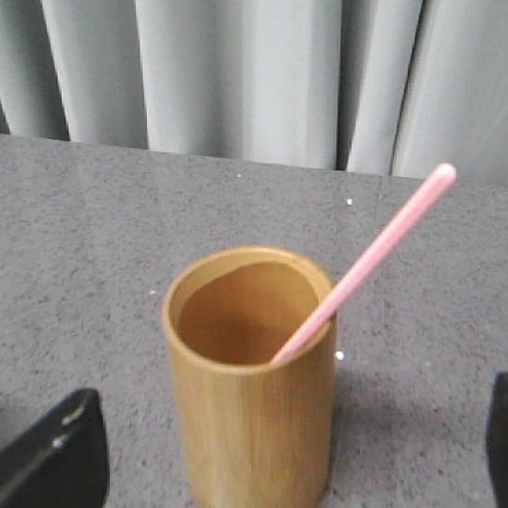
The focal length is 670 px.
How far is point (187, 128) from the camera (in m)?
0.66
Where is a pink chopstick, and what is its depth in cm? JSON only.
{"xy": [441, 179], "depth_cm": 24.1}
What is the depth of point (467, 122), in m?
0.61
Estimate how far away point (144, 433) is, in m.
0.40
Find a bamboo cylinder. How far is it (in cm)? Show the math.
Pixel: (256, 416)
Edge pixels: (175, 390), (332, 390)
Span in the image = 332 − 175 = 157 px
True span ≈ 7.2 cm
Distance from the camera = focal length × true span / span in the image = 670 × 7.2 / 157 = 30.7 cm
